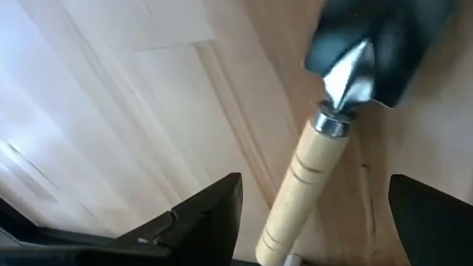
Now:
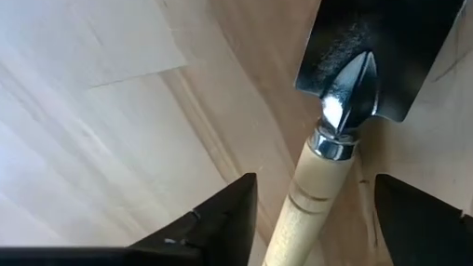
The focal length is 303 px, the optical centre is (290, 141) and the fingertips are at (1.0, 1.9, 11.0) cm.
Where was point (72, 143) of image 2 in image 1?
[120, 98]
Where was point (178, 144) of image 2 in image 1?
[204, 109]
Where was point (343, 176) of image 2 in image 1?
[340, 152]
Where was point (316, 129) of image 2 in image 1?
[318, 108]
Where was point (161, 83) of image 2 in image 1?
[194, 53]
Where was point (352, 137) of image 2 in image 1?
[350, 117]
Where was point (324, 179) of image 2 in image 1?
[322, 153]
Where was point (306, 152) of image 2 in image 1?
[308, 128]
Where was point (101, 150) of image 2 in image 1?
[142, 106]
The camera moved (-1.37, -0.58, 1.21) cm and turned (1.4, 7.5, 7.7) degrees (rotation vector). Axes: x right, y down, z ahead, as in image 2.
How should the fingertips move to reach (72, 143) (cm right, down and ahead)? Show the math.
In image 1: (120, 98)
Lens distortion: small
Without the rotation = (120, 98) rotated by (-1.4, -7.5, -7.7) degrees = (60, 130)
Disparity in y = 130 − 143 = -13 px
Pixels from centre = 130 − 141 = -11 px
Depth = (focal length × move down − pixels from centre × move ahead) ÷ disparity = (303 × (-0.58) − (-11) × 1.21) ÷ (-13) = (-175.74 − (-13.31)) ÷ (-13) = -162.43 ÷ (-13) = 12.5 cm
Right of the camera = (x − centre x) × depth ÷ focal length = (72 − 290) × 12.5 ÷ 303 = -9.0 cm
Down from the camera = (y − centre y) × depth ÷ focal length = (143 − 141) × 12.5 ÷ 303 = 0.1 cm
From the fingertips = (right, down, depth) − fingertips = (-9.0, 0.1, 12.5) − (1.0, 1.9, 11.0) = (-10.0, -1.8, 1.5) cm
Is that point where the fingertips would close? no
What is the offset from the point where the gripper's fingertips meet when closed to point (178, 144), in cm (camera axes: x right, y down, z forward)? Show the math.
In image 1: (204, 109)
Lens distortion: small
Without the rotation = (204, 109) rotated by (-1.4, -7.5, -7.7) degrees = (156, 130)
Disparity in x = 156 − 178 = -22 px
Pixels from centre = 156 − 290 = -134 px
Depth = (focal length × move right − pixels from centre × move ahead) ÷ disparity = (303 × (-1.37) − (-134) × 1.21) ÷ (-22) = (-415.11 − (-162.14)) ÷ (-22) = -252.97 ÷ (-22) = 11.5 cm
Right of the camera = (x − centre x) × depth ÷ focal length = (178 − 290) × 11.5 ÷ 303 = -4.3 cm
Down from the camera = (y − centre y) × depth ÷ focal length = (144 − 141) × 11.5 ÷ 303 = 0.1 cm
From the fingertips = (right, down, depth) − fingertips = (-4.3, 0.1, 11.5) − (1.0, 1.9, 11.0) = (-5.3, -1.8, 0.5) cm
Is that point where the fingertips would close? no
